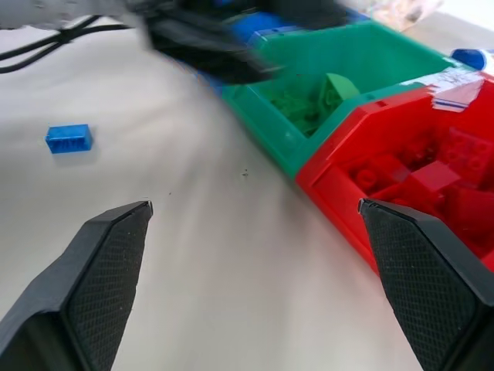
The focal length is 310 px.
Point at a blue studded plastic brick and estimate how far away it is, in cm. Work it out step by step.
Location: (72, 138)
Endpoints: (67, 126), (70, 151)
Span in pixels = √((70 - 67)² + (151 - 126)²) = 25 px
Actual span ≈ 2.1 cm
Distance from the camera = focal length · actual span / span in pixels = 310 · 2.1 / 25 = 26.0 cm
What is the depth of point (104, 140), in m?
0.281
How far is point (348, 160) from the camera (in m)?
0.223
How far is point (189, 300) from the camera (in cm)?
19.1
